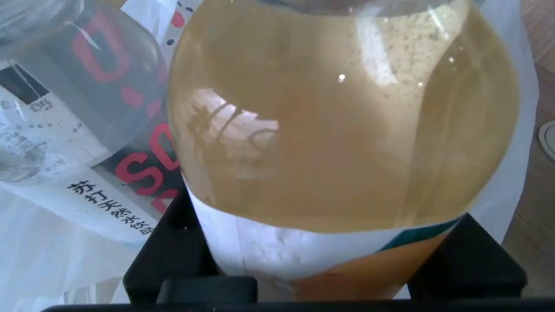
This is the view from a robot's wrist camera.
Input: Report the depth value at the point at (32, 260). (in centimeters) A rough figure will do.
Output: 16
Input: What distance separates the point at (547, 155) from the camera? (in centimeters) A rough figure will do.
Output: 22
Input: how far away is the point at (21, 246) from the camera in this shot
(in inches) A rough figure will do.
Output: 6
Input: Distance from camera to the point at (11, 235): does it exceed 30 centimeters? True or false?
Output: False.
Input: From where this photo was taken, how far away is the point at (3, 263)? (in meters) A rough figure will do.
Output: 0.15
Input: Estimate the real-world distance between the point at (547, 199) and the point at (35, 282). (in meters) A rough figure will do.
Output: 0.34
